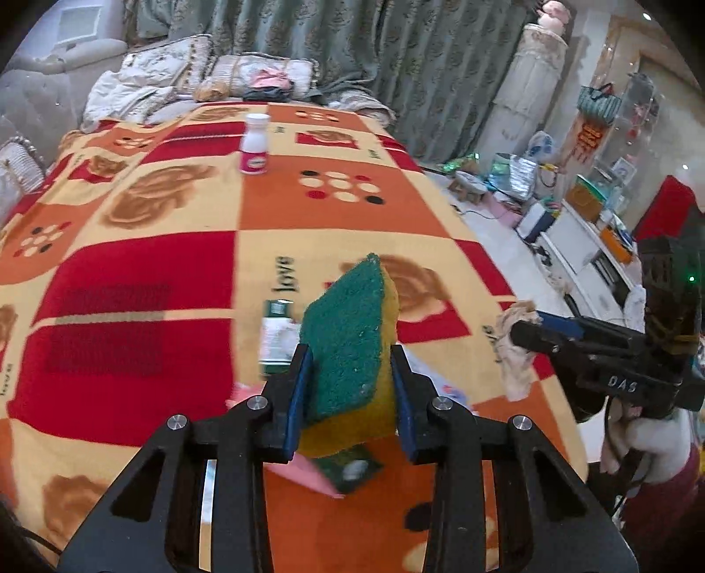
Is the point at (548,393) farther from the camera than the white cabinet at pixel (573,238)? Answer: no
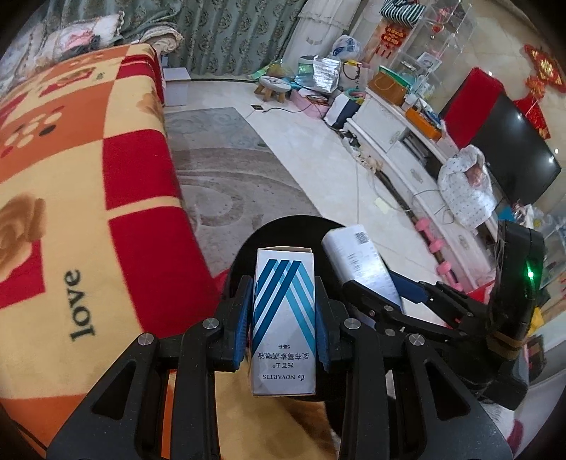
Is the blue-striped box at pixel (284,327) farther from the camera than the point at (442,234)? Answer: no
